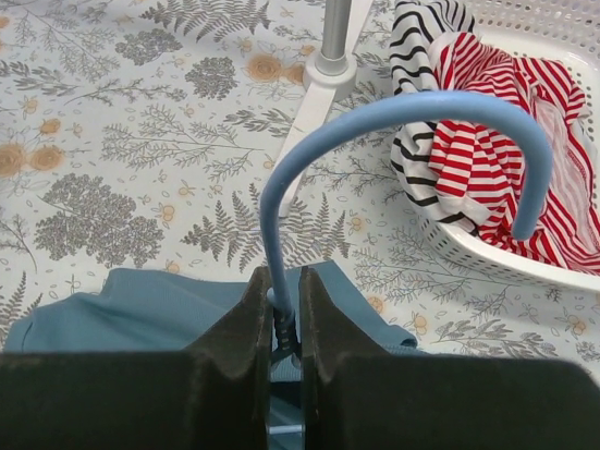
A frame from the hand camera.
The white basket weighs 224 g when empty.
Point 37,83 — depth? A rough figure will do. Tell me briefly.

Approximately 46cm.

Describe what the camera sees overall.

Dark gripper fingers hold a light blue curved hook-shaped piece with teal fabric hanging below it. Behind is a surface with a fern and flower print, with a white stand or rack part on it. A white basket with striped fabric sits at the upper right.

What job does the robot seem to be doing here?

It seems to be handling a garment on a hanger, likely hanging up laundry.

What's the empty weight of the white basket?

224 g

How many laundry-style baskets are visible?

One

